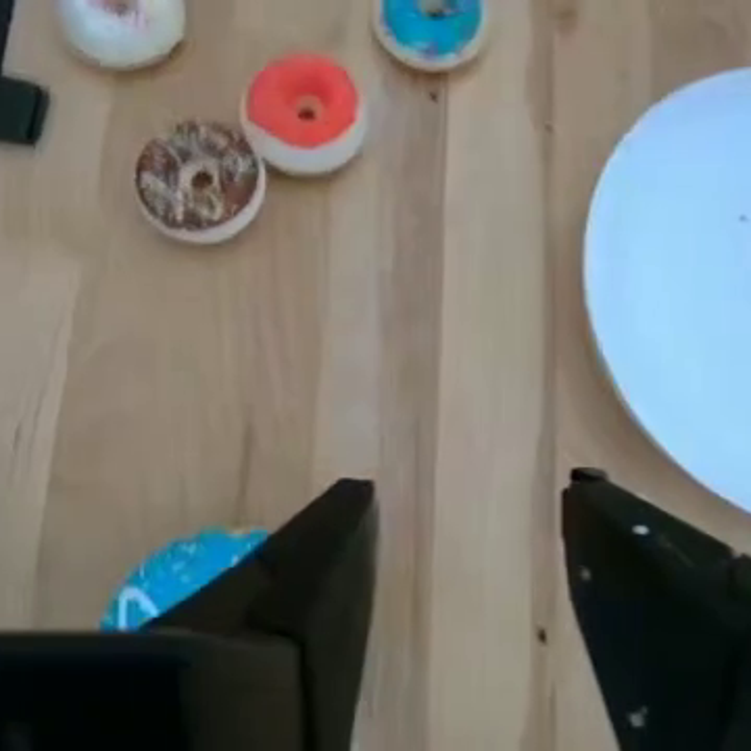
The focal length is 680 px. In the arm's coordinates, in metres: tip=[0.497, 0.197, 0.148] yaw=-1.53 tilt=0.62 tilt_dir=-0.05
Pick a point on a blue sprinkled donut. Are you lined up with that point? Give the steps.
Blue sprinkled donut: pixel (188, 564)
Spot straight below the gripper: (407, 527)
Gap right in the picture ~ -0.073 m
Gap up in the picture ~ -0.013 m
Picture right, in the arm's axes = (cos(yaw), sin(yaw)) = (cos(-1.53), sin(-1.53)) = (0.041, -0.999)
Picture up, in the arm's axes = (-sin(yaw), cos(yaw)) = (0.999, 0.041)
Move = gap right * picture right + gap up * picture up = -0.073 * (0.041, -0.999) + (-0.013) * (0.999, 0.041) = (-0.016, 0.072) m
Goal = tip + move = (0.497, 0.197) + (-0.016, 0.072) = (0.481, 0.269) m
Distance to move = sqrt((-0.016)**2 + 0.072**2) = 0.074 m
Lined up (within 0.02 m)? 0.074 >= 0.02, so no
